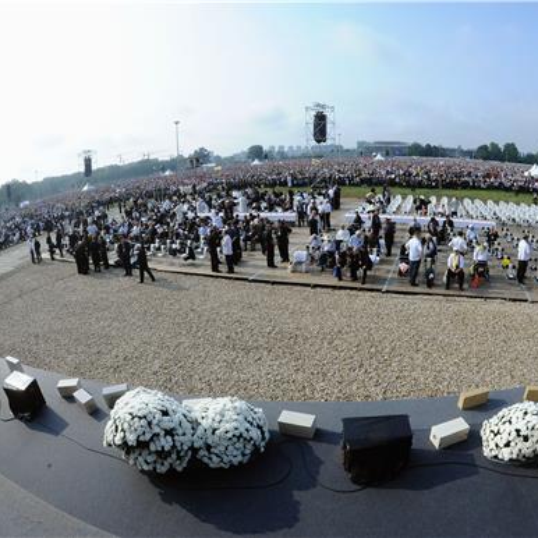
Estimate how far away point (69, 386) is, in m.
6.617
